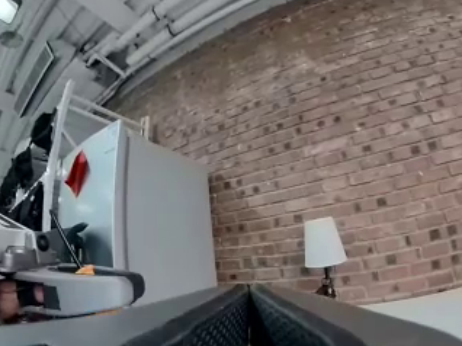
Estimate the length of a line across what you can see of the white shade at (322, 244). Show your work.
True size ≈ 17.8 cm
Edges: (318, 220), (327, 267)
Size in pixels = √((327 - 318)² + (267 - 220)²) = 48 px
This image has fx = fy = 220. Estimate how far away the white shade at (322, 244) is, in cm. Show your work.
Depth = focal length · true size / size in pixels = 220 · 17.8 / 48 = 81.6 cm
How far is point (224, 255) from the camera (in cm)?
112.1
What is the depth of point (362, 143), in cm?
92.3
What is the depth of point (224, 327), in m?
0.081
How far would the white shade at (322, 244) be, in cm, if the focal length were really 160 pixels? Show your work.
Depth = focal length · true size / size in pixels = 160 · 17.8 / 48 = 59.3 cm
